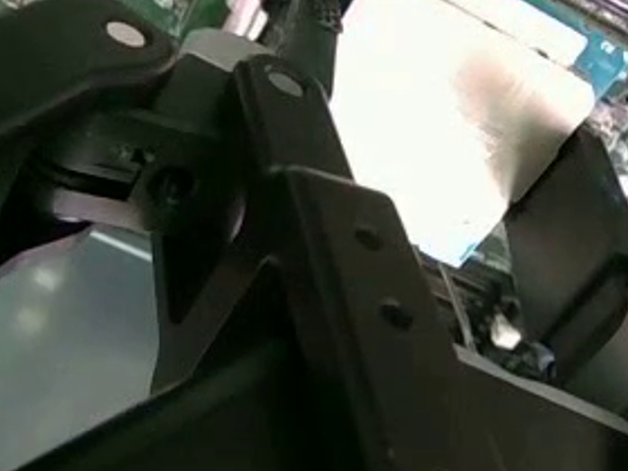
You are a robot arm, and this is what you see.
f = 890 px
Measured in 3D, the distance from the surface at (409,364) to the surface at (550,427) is 22 millimetres.
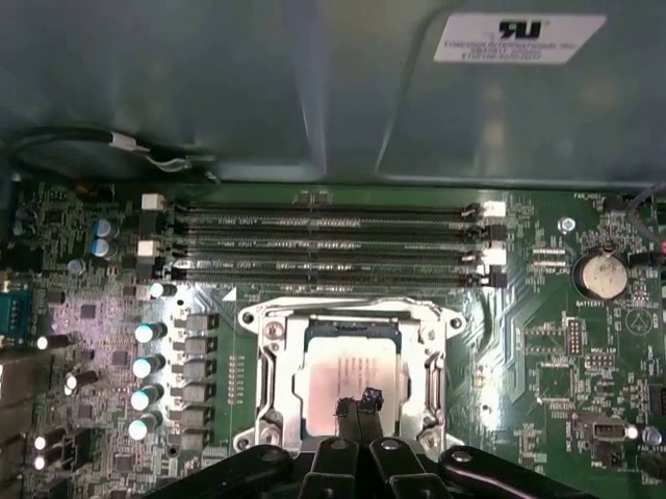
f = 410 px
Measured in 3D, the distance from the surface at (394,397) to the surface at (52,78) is 166 millimetres.
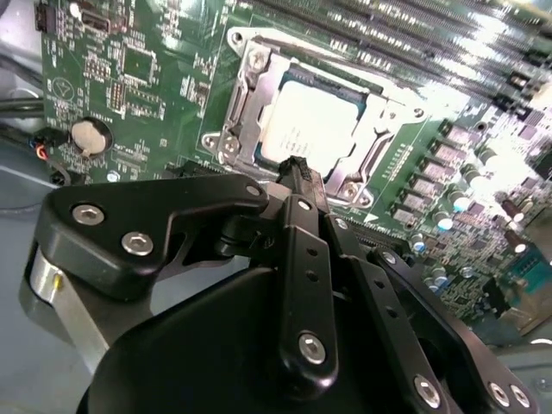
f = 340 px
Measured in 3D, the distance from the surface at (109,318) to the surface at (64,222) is 22 millimetres.
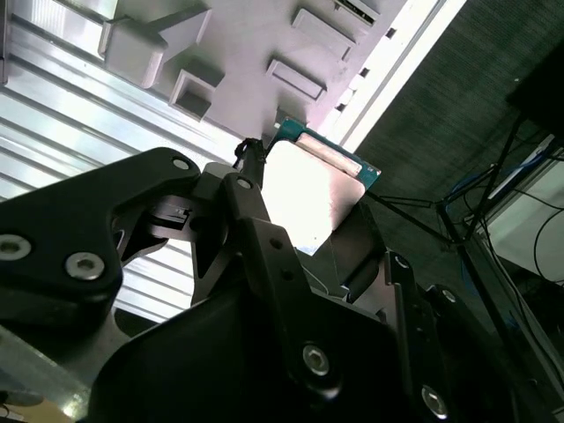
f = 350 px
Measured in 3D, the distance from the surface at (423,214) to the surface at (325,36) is 1215 millimetres.
